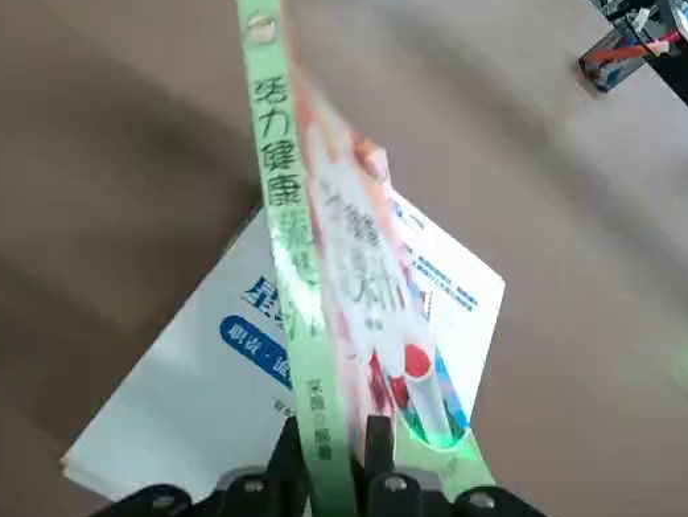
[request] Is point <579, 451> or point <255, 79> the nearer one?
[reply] Point <255, 79>
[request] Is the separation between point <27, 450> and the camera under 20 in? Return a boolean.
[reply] True
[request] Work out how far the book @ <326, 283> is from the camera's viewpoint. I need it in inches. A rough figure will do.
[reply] 5 in
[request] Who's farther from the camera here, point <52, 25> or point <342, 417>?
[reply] Point <52, 25>
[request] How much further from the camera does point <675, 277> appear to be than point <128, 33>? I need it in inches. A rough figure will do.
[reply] 13 in
